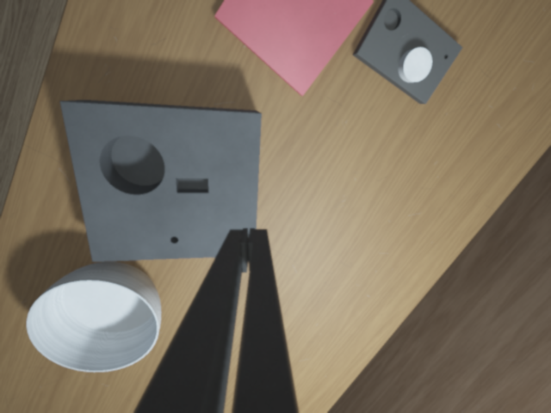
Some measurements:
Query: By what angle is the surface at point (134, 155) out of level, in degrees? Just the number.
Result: 0
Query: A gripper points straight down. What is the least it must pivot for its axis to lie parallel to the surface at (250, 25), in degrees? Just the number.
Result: 90
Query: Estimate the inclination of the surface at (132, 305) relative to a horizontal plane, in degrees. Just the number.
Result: 0
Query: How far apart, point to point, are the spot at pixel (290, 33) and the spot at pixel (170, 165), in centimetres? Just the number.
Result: 16
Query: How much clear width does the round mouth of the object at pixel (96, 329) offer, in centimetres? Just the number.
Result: 12
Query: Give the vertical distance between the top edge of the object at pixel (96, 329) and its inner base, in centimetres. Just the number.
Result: 5
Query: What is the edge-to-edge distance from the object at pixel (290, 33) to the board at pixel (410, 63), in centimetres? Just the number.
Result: 1
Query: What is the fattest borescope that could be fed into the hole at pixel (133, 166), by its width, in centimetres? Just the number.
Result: 5
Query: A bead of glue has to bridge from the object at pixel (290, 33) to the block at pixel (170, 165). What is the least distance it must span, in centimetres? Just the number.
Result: 4
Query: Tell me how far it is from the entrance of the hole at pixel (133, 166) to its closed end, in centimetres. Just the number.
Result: 3
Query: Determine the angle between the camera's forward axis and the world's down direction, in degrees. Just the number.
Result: 24
